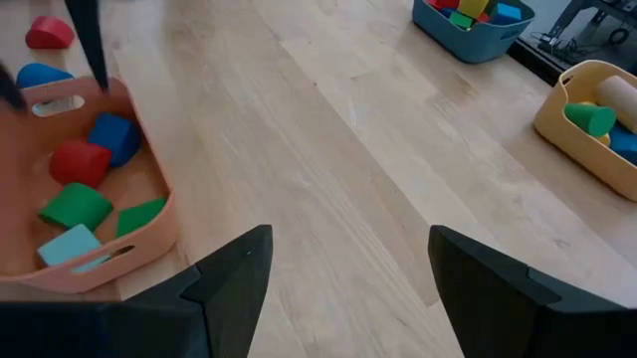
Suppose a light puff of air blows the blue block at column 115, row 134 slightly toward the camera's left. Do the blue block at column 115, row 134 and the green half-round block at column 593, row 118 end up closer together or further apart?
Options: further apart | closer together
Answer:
further apart
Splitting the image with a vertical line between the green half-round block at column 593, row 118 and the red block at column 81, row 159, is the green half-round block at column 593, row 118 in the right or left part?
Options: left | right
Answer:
right
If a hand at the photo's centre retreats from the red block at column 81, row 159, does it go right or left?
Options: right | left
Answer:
right
